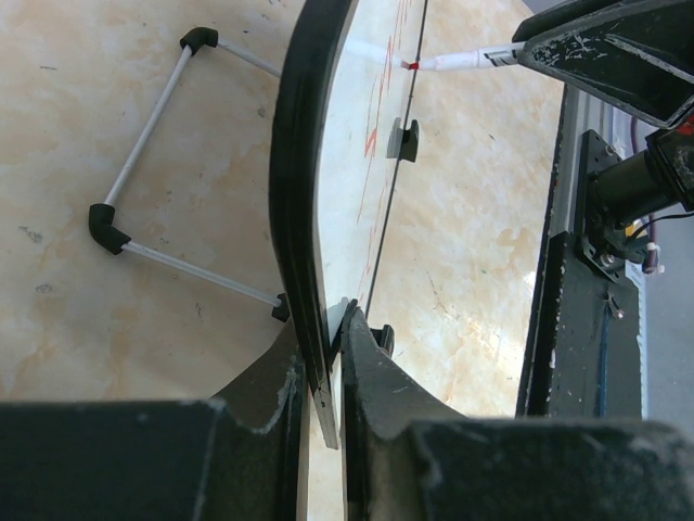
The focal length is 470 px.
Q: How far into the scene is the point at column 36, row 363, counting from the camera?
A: 7.3 in
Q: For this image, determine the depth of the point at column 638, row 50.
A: 8.5 in
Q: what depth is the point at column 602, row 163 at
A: 21.1 in
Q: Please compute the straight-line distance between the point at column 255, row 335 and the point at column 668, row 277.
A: 20.8 in
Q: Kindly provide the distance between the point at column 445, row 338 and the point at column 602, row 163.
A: 13.6 in
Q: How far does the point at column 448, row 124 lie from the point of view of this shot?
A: 16.4 in
